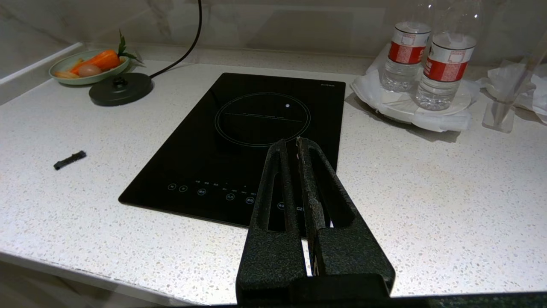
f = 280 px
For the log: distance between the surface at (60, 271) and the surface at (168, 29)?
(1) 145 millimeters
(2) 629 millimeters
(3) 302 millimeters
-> (2) 629 millimeters
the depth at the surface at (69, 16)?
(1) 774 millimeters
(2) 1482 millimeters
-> (1) 774 millimeters
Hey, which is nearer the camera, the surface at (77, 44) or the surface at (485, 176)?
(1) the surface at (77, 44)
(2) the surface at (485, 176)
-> (2) the surface at (485, 176)
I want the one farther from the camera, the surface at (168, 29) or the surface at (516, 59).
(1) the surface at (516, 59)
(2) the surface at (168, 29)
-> (2) the surface at (168, 29)
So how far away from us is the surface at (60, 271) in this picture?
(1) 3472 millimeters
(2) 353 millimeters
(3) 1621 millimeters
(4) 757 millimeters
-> (2) 353 millimeters
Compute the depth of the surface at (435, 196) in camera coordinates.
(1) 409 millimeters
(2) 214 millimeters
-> (1) 409 millimeters
